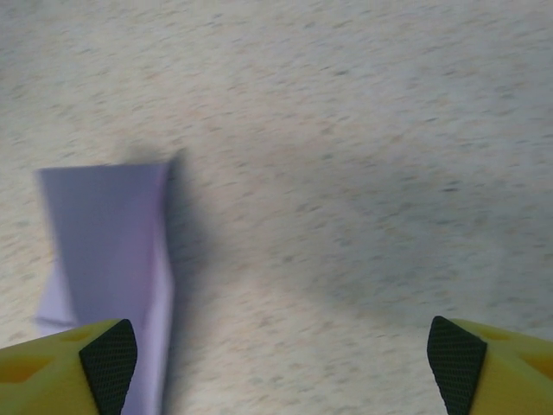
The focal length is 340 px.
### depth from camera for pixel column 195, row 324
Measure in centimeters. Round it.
Approximately 20 cm.

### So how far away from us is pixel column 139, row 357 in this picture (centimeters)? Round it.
20 cm.

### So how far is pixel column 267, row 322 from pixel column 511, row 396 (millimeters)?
About 142 mm.

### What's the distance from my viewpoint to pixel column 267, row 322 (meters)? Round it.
0.19 m from the camera.

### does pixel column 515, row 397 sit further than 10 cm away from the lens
no

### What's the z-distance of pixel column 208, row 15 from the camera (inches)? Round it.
Close to 10 in.

